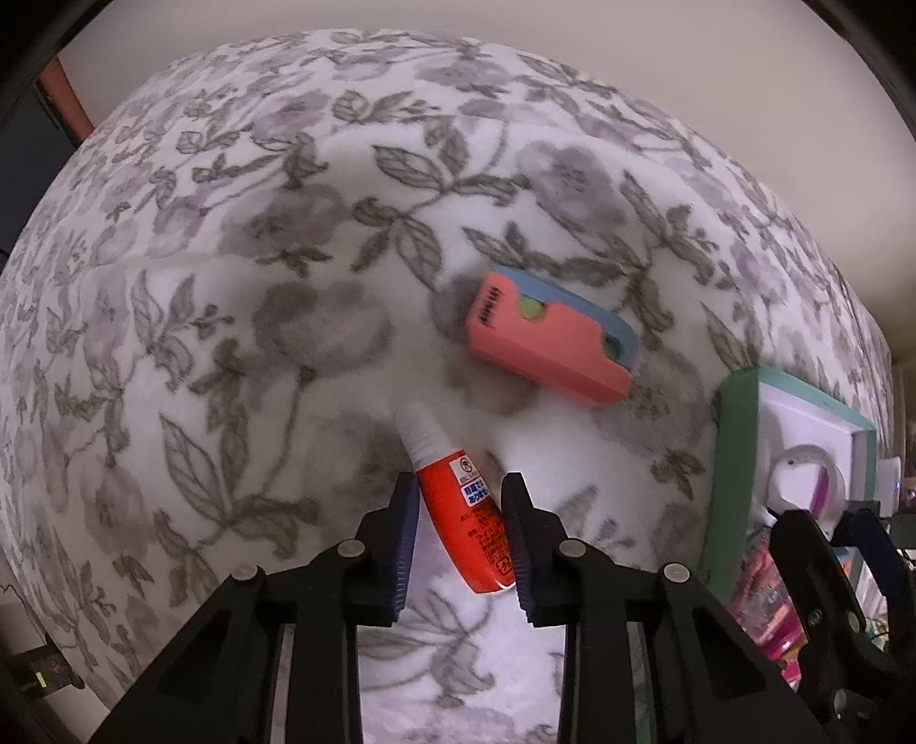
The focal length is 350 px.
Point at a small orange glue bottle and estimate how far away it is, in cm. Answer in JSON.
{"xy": [467, 515], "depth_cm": 11.3}
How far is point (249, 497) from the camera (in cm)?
12.8
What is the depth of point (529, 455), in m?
0.141
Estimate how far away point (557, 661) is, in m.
0.123
